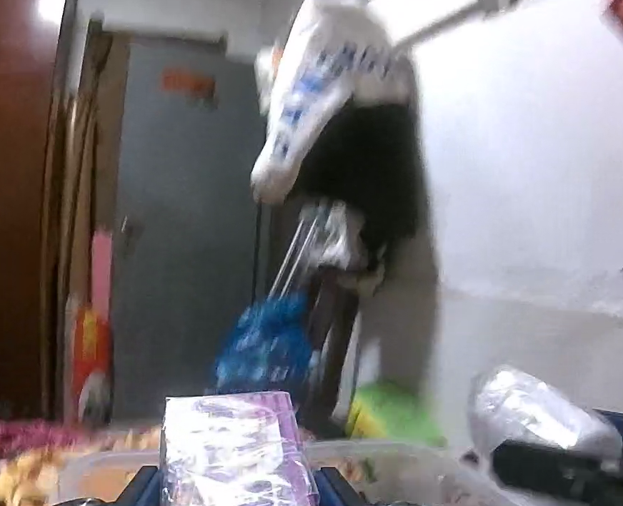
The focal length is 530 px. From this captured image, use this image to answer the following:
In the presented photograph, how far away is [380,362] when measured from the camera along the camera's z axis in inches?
61.19

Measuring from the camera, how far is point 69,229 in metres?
2.412

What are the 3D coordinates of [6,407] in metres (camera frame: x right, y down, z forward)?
(-1.352, 0.651, 2.022)

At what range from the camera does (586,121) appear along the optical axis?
0.935 m

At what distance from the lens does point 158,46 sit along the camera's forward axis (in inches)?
100.57

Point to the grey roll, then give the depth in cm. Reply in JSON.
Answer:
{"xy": [535, 410], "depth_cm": 19.6}

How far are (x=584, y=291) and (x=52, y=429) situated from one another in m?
1.197

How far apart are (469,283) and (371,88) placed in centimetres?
60.5

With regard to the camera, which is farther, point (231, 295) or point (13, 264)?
point (231, 295)

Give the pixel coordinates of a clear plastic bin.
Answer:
(389,459)

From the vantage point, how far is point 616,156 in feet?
2.837

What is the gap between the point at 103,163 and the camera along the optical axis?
255.4 cm

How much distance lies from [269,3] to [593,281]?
2.589 metres

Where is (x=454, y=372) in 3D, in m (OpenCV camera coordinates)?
(0.351, 0.278, 1.244)

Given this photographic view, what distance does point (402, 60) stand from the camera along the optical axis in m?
1.558

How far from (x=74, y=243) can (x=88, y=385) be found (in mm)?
706

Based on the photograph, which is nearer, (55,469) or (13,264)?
(55,469)

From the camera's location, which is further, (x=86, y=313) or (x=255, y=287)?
(x=255, y=287)

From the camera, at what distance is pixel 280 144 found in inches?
49.61
